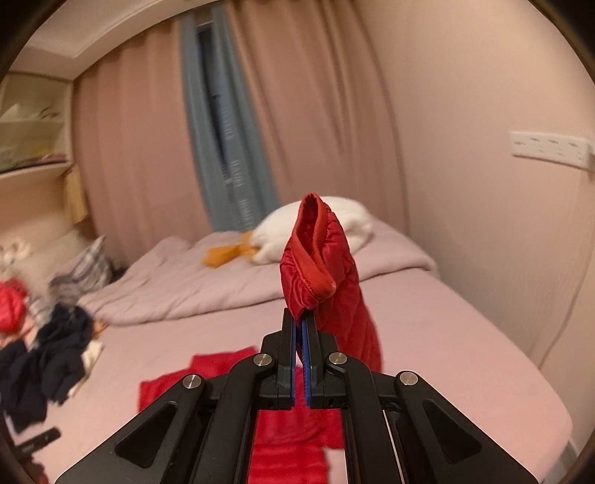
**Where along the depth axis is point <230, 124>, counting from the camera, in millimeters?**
Looks like 1198 mm.

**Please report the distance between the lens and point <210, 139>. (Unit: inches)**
Roughly 48.0 in.

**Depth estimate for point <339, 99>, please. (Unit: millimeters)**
Around 1194 mm.

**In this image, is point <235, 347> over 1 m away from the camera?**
No.

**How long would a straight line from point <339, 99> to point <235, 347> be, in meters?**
Approximately 1.452 m.

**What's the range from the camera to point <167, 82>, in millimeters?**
1024 mm.

